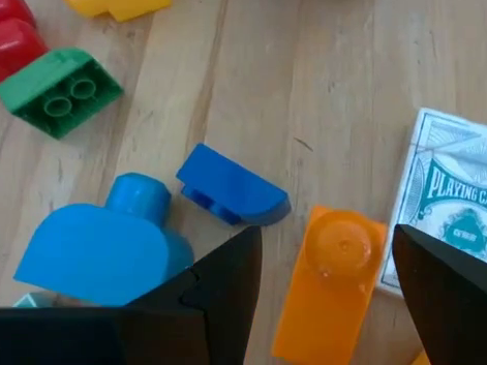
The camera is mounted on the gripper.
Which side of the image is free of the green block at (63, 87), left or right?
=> Right.
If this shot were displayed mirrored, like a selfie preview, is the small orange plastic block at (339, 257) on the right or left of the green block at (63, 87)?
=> Left.
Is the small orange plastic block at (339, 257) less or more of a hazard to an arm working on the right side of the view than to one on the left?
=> More.
